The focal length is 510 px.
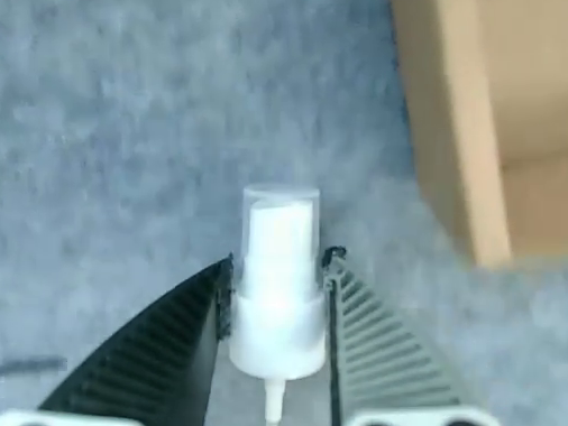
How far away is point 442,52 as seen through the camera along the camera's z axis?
0.069 meters

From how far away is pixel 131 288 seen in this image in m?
0.137

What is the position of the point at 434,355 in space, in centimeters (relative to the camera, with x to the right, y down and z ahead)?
(2.7, 2.6, 9.5)

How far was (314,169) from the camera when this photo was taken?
12.1cm

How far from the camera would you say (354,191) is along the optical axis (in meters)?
0.123

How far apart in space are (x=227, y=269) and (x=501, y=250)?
6.7 cm

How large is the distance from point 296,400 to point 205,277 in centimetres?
5.5

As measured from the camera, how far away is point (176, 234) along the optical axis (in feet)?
0.425

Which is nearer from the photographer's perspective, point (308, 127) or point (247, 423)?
point (308, 127)

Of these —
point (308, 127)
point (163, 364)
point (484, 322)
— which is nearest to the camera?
point (163, 364)

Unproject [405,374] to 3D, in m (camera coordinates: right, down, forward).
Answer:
(0.021, 0.028, 0.091)

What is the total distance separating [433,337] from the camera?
0.141 metres

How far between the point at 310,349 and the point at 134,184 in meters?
0.058

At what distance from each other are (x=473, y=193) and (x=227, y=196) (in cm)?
6.4

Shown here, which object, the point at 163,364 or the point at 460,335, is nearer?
the point at 163,364

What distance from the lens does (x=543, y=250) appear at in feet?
0.277

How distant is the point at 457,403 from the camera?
83 millimetres

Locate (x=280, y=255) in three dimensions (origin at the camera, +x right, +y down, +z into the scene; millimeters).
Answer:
(-1, 9, 112)

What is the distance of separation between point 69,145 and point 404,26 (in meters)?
0.081

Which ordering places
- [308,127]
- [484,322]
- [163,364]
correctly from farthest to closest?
1. [484,322]
2. [308,127]
3. [163,364]

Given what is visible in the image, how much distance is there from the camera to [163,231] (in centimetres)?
12.9

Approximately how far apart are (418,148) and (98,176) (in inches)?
2.99

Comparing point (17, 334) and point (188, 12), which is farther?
point (17, 334)
